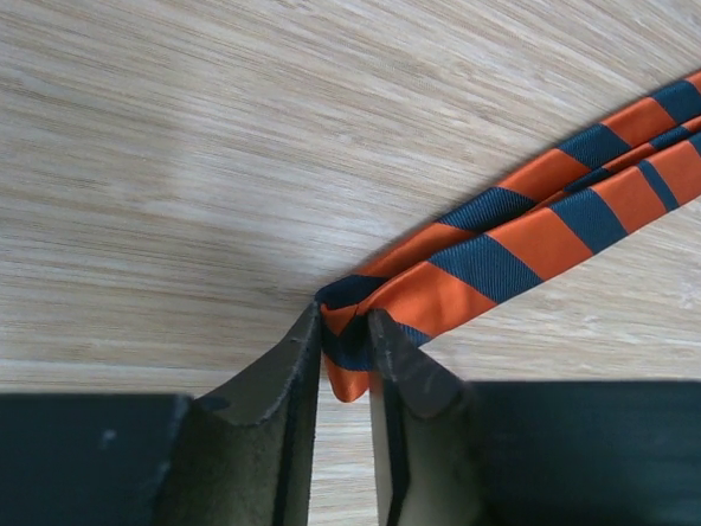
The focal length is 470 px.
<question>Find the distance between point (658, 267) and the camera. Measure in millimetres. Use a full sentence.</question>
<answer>The z-distance from the camera to point (658, 267) is 235 mm.</answer>
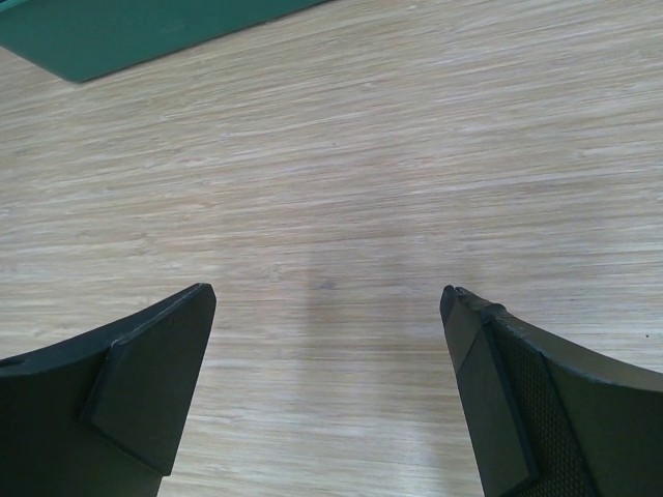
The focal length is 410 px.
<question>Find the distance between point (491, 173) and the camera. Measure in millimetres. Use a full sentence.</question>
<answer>The z-distance from the camera to point (491, 173) is 218 mm.</answer>
